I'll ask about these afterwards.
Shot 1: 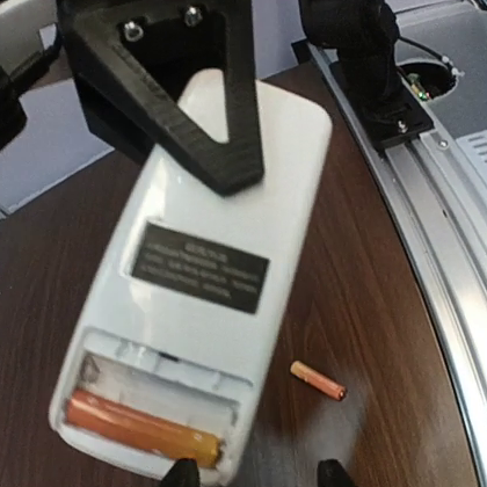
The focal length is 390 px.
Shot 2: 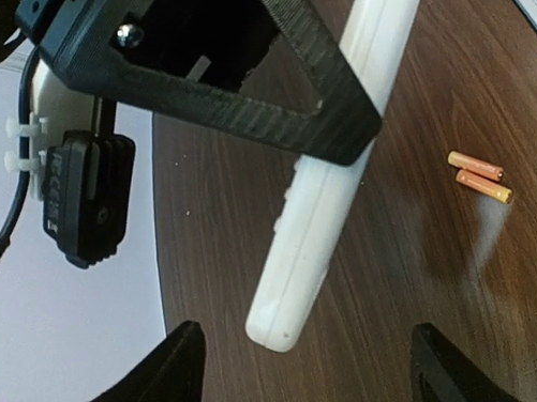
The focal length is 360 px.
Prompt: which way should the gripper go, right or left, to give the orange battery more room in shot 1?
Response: Right.

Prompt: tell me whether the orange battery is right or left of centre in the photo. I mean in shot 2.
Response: Right.

